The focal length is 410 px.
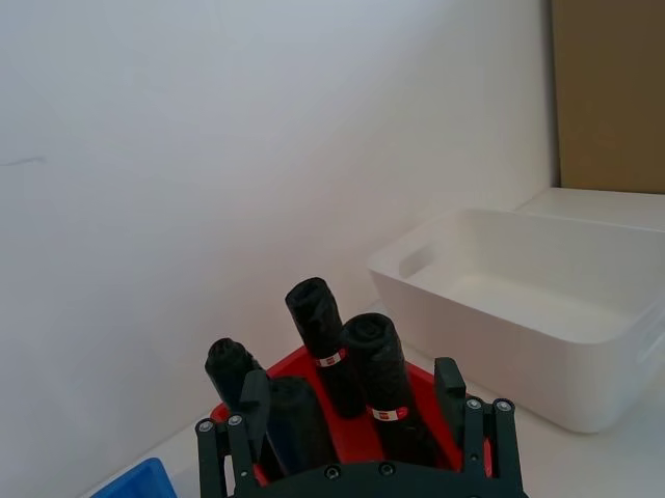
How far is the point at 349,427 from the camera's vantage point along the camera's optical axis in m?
0.420

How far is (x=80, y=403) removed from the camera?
1.378ft

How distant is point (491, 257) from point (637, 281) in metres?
0.175

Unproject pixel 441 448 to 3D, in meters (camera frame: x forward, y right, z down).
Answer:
(0.347, 0.091, 0.176)

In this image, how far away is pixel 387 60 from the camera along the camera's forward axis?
592 mm

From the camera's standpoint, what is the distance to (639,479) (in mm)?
315

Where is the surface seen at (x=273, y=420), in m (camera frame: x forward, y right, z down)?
(0.256, -0.038, 0.111)

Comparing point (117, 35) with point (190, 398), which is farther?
point (190, 398)

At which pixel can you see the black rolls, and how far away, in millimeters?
(362, 371), 300 millimeters

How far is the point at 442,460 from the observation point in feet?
1.122

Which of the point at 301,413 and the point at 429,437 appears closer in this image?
the point at 301,413

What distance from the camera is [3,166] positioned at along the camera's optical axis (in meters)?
0.363

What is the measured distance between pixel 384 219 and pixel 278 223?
182 millimetres

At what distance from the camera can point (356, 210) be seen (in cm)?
60.0

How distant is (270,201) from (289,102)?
12.8 centimetres

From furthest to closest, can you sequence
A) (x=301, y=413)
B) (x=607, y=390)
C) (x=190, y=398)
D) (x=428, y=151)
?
(x=428, y=151), (x=190, y=398), (x=607, y=390), (x=301, y=413)

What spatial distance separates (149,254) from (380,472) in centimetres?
39.4

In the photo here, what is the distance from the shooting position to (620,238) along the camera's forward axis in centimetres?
42.9
